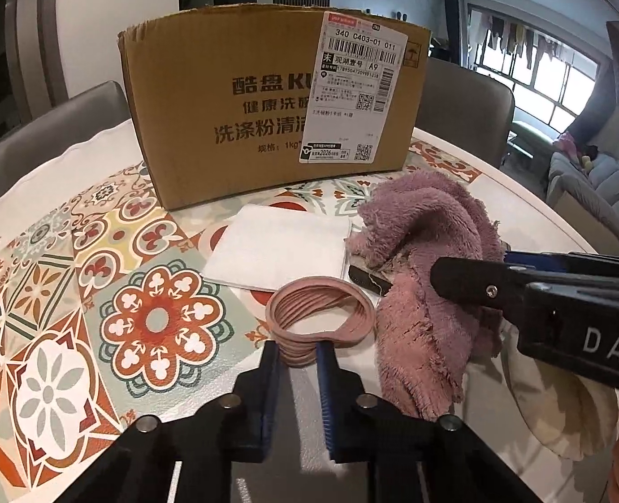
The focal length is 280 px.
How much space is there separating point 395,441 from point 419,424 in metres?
0.011

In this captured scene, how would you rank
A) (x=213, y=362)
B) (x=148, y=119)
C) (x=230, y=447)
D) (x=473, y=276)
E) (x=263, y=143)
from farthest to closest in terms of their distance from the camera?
(x=263, y=143) > (x=148, y=119) > (x=213, y=362) > (x=473, y=276) > (x=230, y=447)

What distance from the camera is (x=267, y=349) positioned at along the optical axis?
10.6 centimetres

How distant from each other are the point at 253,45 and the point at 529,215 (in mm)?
316

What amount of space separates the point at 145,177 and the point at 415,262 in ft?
0.868

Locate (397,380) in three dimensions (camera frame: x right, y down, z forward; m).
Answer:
(0.038, 0.054, 0.103)

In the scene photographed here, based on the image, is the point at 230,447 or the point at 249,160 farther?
the point at 249,160

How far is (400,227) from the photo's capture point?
0.122 meters

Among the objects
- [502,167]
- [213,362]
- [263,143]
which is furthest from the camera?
[502,167]

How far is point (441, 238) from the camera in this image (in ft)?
0.397

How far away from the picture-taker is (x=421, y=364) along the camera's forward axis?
102 millimetres

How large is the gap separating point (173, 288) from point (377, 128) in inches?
7.83

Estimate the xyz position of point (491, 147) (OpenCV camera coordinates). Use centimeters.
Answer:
(29.2, -17.5, 35.2)

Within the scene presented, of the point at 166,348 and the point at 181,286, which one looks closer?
the point at 166,348

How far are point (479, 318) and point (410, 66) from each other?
196 mm

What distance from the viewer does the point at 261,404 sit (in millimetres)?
74

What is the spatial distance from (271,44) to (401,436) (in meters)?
0.204

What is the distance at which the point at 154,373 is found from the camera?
0.109m

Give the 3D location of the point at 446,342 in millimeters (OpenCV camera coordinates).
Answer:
(58, 36, 100)

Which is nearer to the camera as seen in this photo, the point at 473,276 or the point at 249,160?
the point at 473,276

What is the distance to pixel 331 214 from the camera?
202mm

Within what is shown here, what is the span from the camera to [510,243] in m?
0.199

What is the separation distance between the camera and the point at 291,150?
203mm
